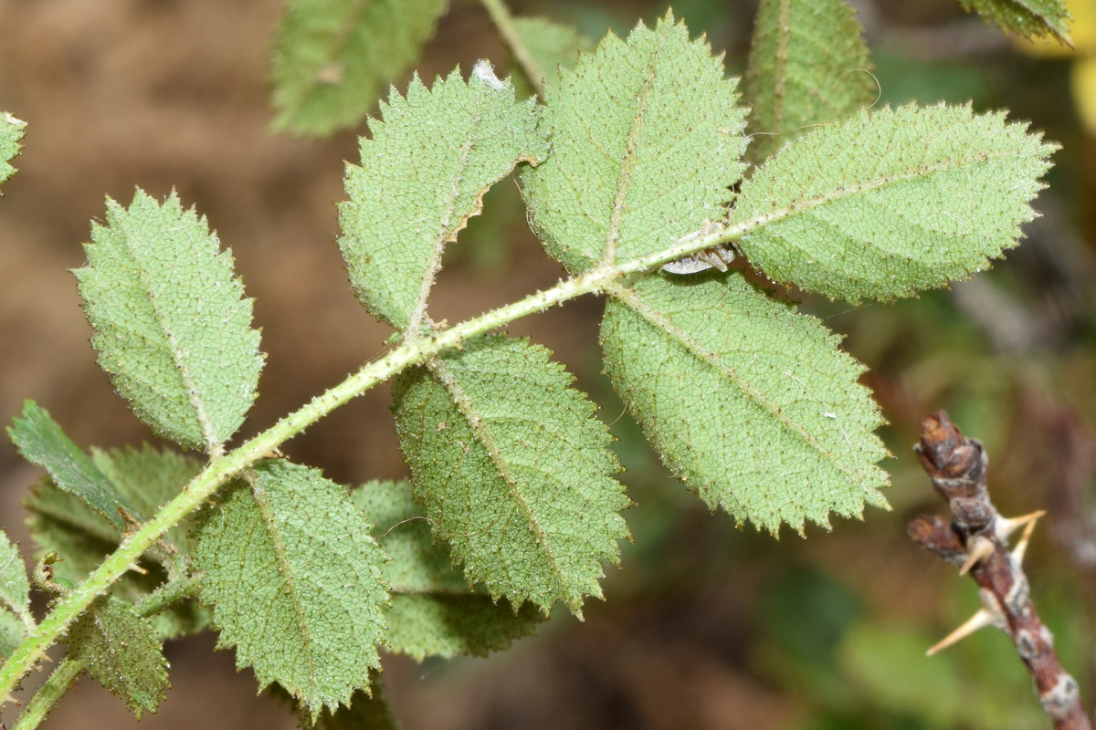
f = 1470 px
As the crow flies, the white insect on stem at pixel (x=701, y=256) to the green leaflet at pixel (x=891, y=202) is 1.2 cm.
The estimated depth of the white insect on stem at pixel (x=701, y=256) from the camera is 9.1 cm.
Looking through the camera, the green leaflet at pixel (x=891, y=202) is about 8.9 cm away.
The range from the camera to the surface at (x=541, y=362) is 9.1 cm.
